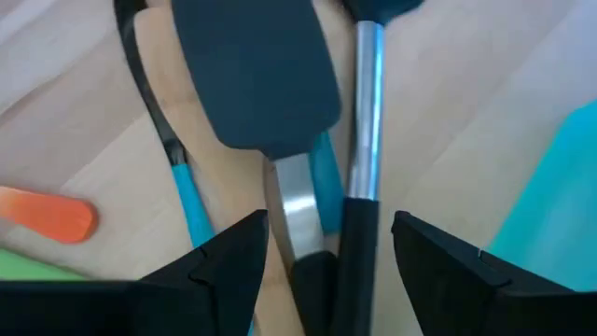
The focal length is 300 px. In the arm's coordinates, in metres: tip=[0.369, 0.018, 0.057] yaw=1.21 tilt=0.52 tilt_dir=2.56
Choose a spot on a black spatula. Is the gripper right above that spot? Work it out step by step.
Black spatula: at (261, 75)
Where the gripper would land: (310, 222)
Offset right in the picture ~ -0.026 m
Offset up in the picture ~ 0.074 m
Picture right, in the arm's axes = (cos(yaw), sin(yaw)) = (cos(1.21), sin(1.21)) = (0.353, 0.936)
Picture up, in the arm's axes = (-sin(yaw), cos(yaw)) = (-0.936, 0.353)
Move = offset right * picture right + offset up * picture up = -0.026 * (0.353, 0.936) + 0.074 * (-0.936, 0.353) = (-0.078, 0.002) m
Target = tip + move = (0.369, 0.018) + (-0.078, 0.002) = (0.291, 0.020) m
Length of the move = sqrt((-0.078)**2 + 0.002**2) = 0.078 m
Lined up (within 0.02 m)? 0.078 >= 0.02, so no
